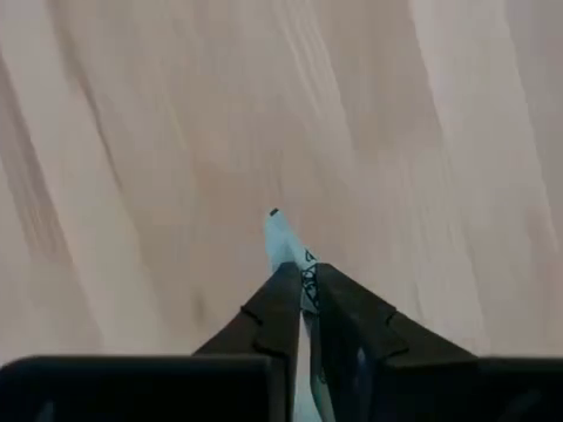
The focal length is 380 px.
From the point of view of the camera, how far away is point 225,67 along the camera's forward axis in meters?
0.211

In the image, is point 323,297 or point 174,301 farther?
point 174,301

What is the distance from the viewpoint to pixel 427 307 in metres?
0.220

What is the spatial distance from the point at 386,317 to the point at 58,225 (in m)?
0.222

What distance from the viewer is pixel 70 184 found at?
0.224 metres

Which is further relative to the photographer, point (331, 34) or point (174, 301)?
point (174, 301)

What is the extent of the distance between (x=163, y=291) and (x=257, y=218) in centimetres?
7.4

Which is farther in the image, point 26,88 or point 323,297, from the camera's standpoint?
point 26,88

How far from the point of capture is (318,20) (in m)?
0.205

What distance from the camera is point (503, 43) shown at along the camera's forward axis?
20.1 centimetres

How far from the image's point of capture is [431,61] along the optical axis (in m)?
0.204

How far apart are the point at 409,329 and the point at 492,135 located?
0.178 meters

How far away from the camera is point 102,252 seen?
0.228 m

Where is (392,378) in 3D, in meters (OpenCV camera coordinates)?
(0.016, 0.024, 0.055)

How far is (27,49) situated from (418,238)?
251 millimetres

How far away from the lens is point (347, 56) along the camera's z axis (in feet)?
0.677

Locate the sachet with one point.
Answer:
(279,247)

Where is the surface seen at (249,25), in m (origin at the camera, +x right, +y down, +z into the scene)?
(-0.018, -0.102, 0.207)
